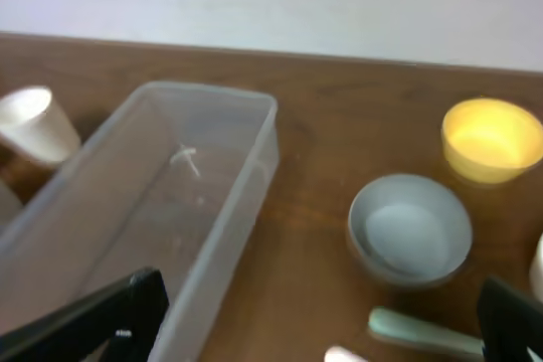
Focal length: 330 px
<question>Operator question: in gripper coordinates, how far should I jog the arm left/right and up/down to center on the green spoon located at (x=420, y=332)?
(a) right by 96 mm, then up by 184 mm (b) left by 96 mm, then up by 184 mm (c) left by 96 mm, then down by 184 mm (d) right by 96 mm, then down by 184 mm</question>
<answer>(d)</answer>
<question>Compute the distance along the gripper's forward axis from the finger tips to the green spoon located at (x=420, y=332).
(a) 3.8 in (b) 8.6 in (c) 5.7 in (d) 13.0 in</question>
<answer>(c)</answer>
